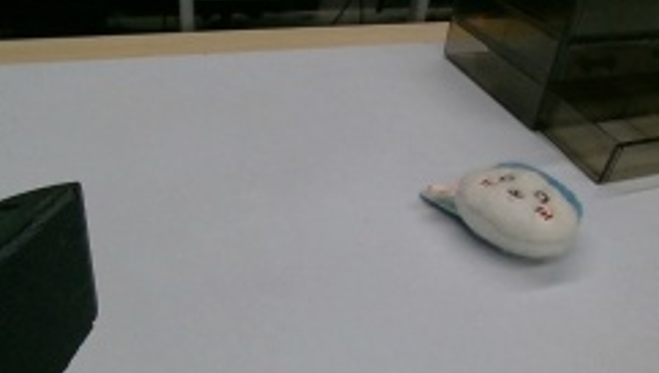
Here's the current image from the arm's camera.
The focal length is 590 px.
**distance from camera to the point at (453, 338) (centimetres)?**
26 cm.

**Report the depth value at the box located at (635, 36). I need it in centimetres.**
40 cm.

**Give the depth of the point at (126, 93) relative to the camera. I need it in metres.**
0.41 m.

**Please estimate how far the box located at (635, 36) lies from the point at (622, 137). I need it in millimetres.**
70 mm.

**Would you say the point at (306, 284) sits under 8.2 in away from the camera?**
Nope.

